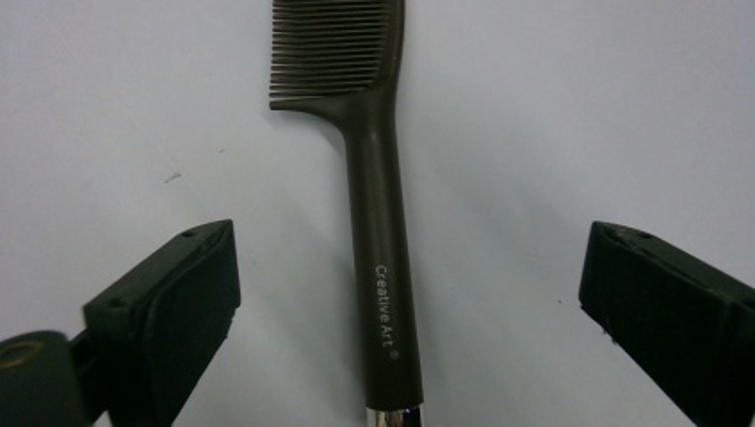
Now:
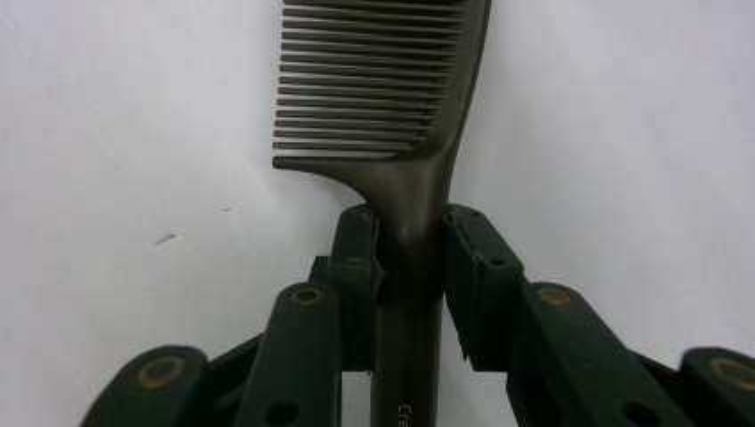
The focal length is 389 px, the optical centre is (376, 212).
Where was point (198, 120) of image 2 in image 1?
[198, 87]
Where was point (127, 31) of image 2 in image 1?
[144, 30]
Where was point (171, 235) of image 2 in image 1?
[178, 175]
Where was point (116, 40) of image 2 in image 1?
[136, 36]
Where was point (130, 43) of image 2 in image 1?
[147, 38]
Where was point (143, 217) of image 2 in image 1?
[155, 162]
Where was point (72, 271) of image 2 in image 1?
[95, 209]
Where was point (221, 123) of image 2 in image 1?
[216, 88]
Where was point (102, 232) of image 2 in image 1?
[121, 176]
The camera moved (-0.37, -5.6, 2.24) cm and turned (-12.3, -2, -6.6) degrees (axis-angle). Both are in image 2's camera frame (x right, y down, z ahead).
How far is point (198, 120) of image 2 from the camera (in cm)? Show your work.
In image 1: (198, 87)
Lens distortion: small
Without the rotation = (198, 87) rotated by (12.3, 2, 6.6) degrees = (218, -32)
Shift in y = -32 - 120 = -152 px
Pixels from centre = -32 - 212 = -244 px
Depth = (focal length * move down - pixels from centre * move ahead) / shift = (389 * (-5.6) - (-244) * 2.24) / (-152) = (-2178.4 - (-546.56)) / (-152) = -1631.84 / (-152) = 10.7 cm
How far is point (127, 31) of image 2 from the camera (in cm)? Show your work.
In image 1: (144, 30)
Lens distortion: small
Without the rotation = (144, 30) rotated by (12.3, 2, 6.6) degrees = (160, -109)
Shift in y = -109 - 31 = -140 px
Pixels from centre = -109 - 212 = -321 px
Depth = (focal length * move down - pixels from centre * move ahead) / shift = (389 * (-5.6) - (-321) * 2.24) / (-140) = (-2178.4 - (-719.04)) / (-140) = -1459.36 / (-140) = 10.4 cm
